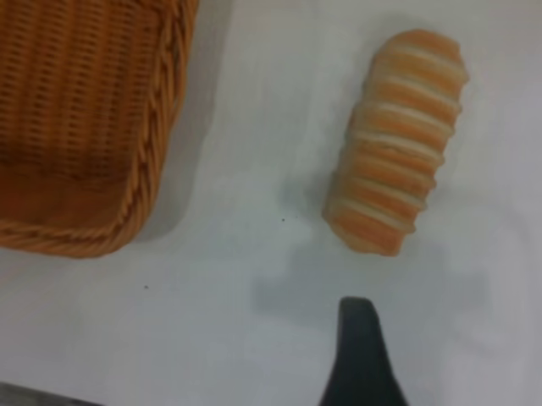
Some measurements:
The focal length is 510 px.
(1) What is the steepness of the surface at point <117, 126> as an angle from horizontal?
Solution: about 2°
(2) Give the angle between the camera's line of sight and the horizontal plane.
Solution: about 88°
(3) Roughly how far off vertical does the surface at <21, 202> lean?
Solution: about 19°
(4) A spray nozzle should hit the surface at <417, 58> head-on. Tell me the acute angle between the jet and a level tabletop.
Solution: about 85°
